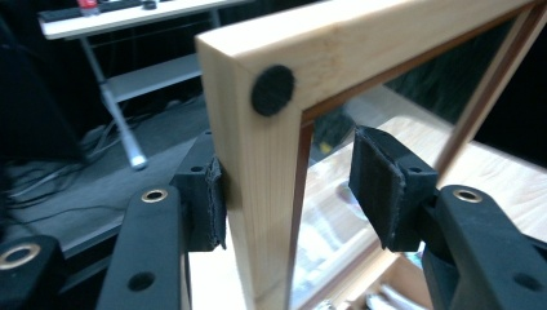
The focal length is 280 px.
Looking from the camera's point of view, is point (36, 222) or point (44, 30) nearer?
point (44, 30)

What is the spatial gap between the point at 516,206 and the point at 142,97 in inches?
80.98

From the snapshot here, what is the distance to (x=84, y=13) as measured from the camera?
1263mm

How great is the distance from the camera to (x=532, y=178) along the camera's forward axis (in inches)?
16.51

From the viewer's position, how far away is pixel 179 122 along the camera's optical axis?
192.6 cm

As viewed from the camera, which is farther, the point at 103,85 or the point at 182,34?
the point at 182,34

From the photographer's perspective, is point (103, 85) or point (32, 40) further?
point (103, 85)

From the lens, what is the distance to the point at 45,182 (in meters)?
1.519

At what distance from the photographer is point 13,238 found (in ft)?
4.051

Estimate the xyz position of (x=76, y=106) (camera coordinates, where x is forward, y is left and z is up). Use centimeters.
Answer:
(170.2, 120.0, 29.5)

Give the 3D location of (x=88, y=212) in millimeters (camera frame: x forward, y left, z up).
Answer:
(1326, 879, -277)

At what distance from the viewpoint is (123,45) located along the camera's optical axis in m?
1.611

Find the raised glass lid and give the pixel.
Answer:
[258,169]

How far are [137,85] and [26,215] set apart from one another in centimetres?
88.5

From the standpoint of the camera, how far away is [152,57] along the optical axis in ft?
5.726

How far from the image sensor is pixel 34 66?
1.163 metres

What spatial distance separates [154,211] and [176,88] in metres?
2.199

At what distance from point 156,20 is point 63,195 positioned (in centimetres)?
100.3
